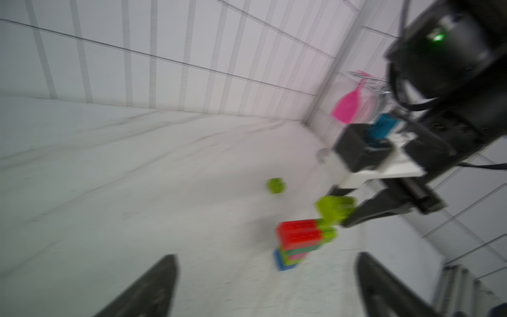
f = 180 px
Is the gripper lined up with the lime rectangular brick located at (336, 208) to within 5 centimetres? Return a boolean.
False

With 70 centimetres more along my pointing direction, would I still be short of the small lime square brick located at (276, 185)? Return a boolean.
False

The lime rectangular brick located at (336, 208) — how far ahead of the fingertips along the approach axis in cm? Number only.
11.3

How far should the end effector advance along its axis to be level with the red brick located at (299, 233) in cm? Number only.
12.2

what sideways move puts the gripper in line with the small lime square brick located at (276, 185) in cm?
right 3.5

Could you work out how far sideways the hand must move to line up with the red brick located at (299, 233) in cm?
right 5.4

